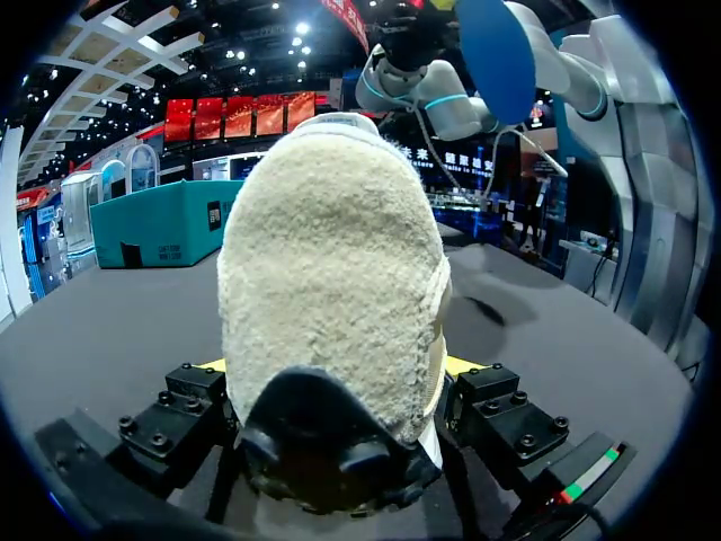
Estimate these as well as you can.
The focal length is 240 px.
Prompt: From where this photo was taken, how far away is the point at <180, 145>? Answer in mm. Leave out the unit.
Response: 3860

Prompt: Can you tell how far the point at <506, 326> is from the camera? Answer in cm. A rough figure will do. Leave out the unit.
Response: 18

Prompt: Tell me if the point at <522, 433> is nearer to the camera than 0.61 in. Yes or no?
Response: No

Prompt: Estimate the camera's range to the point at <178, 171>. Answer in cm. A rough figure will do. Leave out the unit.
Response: 406

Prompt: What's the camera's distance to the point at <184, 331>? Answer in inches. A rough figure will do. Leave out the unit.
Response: 7

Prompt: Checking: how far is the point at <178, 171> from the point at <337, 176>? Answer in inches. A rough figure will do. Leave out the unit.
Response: 240

